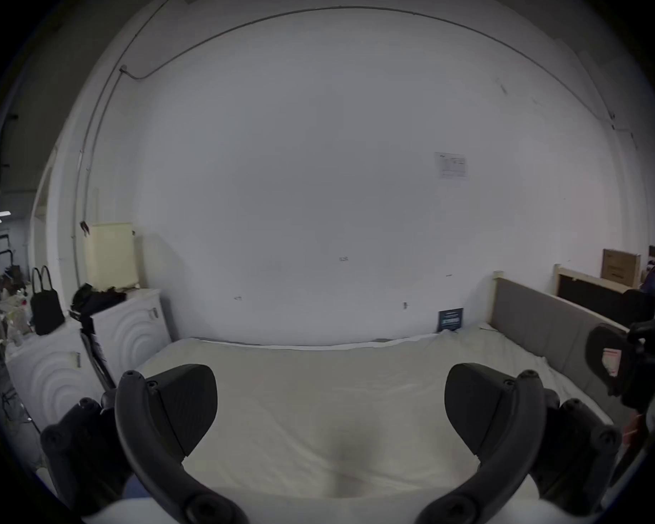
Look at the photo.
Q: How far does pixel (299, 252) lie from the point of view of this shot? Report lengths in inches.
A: About 43.1 inches.
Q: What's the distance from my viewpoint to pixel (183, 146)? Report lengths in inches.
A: 41.4 inches, roughly.
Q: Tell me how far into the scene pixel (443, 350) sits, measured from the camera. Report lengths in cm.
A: Close to 83.7 centimeters.
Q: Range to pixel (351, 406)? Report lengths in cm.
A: Somewhere near 59.3 centimeters.
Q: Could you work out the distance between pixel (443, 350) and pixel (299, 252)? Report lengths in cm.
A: It comes to 91.4 centimeters.
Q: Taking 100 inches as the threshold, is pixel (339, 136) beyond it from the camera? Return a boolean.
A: false
